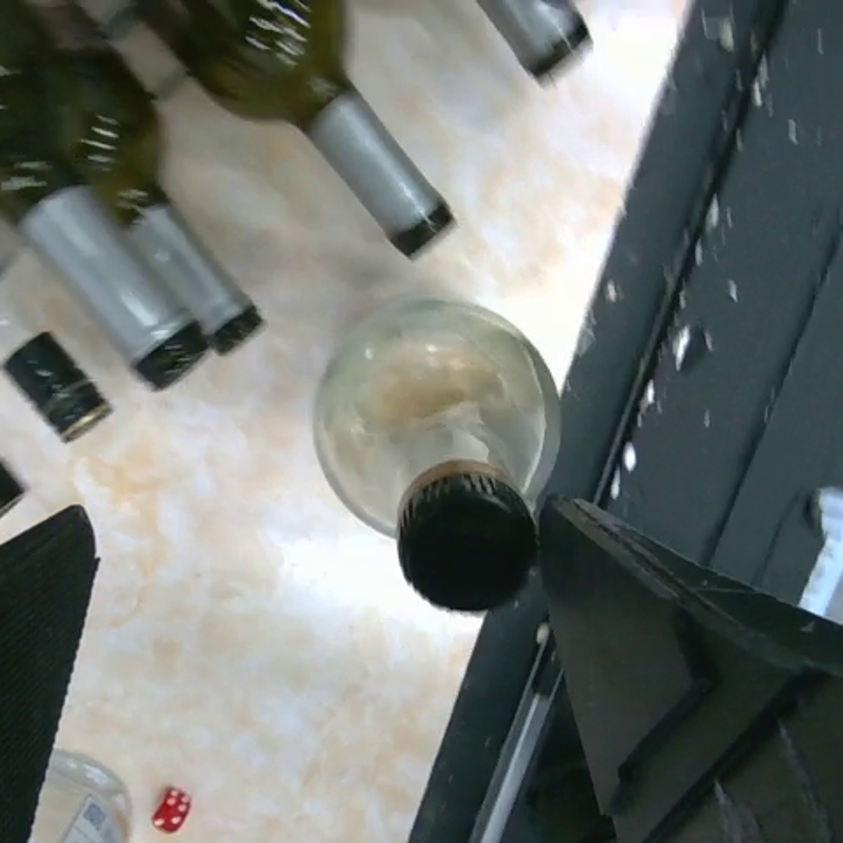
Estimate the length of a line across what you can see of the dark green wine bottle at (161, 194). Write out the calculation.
Physical size ≈ 13.7 cm
Edge pixels: (54, 54), (261, 325)
Apparent size = √((261 - 54)² + (325 - 54)²) = 341 px
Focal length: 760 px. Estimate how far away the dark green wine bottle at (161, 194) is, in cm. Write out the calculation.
Distance from the camera = focal length × physical size / apparent size = 760 × 13.7 / 341 = 30.5 cm
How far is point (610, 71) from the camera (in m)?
0.363
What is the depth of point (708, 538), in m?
0.398
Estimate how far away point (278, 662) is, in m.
0.441
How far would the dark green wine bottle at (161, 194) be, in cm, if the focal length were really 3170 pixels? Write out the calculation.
Distance from the camera = focal length × physical size / apparent size = 3170 × 13.7 / 341 = 127.4 cm
